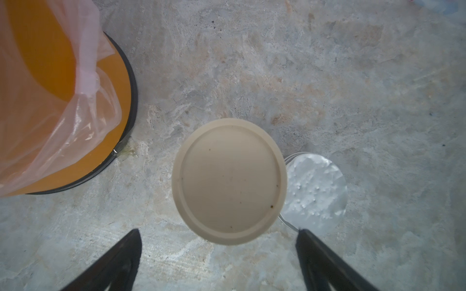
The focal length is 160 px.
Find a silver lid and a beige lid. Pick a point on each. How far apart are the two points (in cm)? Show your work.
Silver lid: at (315, 191), depth: about 17.9 cm
Beige lid: at (229, 181), depth: about 11.2 cm
Gap in the image plane: about 10.0 cm
Depth gap = 17.9 - 11.2 = 6.7 cm
Straight-line distance = sqrt(gap in the image plane^2 + depth gap^2) = sqrt(10.0^2 + 6.7^2) = 12.0 cm
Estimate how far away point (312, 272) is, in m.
0.083
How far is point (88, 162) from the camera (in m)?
0.196
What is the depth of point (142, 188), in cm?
22.6
